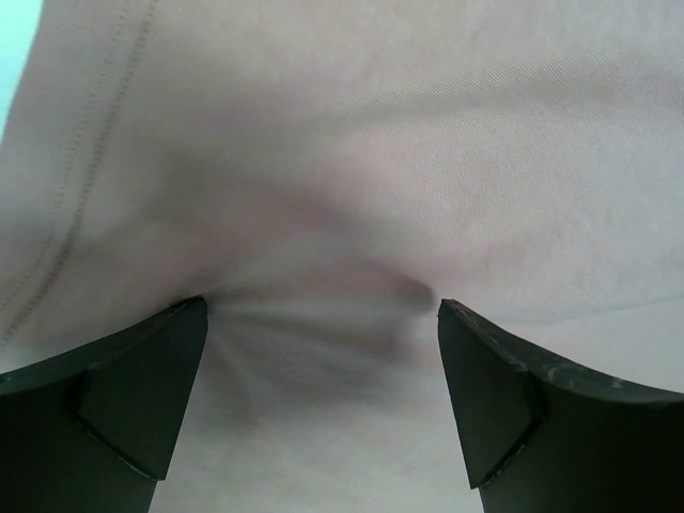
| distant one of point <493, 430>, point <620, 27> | point <620, 27> |
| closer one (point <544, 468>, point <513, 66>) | point <544, 468> |
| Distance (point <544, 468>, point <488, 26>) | 14 cm |
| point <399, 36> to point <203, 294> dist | 11 cm |
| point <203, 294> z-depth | 15 cm |
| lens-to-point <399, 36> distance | 14 cm |
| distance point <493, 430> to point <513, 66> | 12 cm |
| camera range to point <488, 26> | 14 cm |
